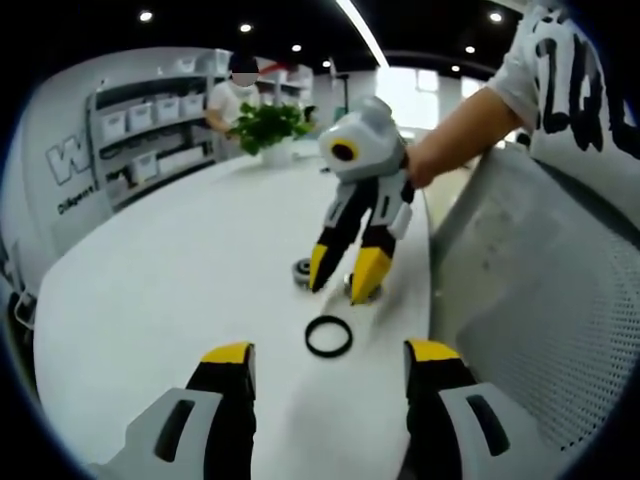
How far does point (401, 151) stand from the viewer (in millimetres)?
196

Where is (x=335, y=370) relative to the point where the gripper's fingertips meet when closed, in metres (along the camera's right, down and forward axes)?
(0.005, 0.051, 0.049)

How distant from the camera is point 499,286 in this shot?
0.537 feet

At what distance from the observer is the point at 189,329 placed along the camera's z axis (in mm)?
195

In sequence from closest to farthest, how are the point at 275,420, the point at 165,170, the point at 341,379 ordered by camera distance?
the point at 275,420 < the point at 341,379 < the point at 165,170

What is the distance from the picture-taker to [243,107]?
70.1 centimetres

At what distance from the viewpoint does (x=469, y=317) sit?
19.5 centimetres

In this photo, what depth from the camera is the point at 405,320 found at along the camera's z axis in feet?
0.673

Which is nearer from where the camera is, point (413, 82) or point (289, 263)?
point (289, 263)

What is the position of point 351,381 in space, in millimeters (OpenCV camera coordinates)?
(22, 116, 154)

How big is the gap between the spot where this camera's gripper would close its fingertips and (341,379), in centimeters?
7.1

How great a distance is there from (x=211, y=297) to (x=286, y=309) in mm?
104

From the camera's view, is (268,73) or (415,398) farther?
(268,73)

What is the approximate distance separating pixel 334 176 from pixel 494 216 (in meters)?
0.533

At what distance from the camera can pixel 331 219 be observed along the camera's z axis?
0.234 metres

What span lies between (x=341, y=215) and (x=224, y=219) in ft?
1.050

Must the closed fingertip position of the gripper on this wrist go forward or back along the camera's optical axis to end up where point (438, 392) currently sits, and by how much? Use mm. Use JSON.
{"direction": "back", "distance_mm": 60}

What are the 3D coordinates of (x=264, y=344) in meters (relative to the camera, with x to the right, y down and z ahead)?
(-0.061, 0.097, 0.187)

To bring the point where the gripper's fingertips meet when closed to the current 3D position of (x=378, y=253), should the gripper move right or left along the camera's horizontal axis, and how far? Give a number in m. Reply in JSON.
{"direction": "right", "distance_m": 0.040}

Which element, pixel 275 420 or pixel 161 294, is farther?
pixel 161 294

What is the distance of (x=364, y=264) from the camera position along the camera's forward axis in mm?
175

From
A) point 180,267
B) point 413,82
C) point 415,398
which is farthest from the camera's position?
point 413,82

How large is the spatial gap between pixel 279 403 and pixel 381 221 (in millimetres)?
182

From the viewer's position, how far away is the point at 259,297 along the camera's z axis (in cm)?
24.2

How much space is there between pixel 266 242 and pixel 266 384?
23.5 cm

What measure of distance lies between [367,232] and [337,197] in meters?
0.079

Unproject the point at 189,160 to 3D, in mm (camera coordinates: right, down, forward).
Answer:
(-1654, -1032, 2037)
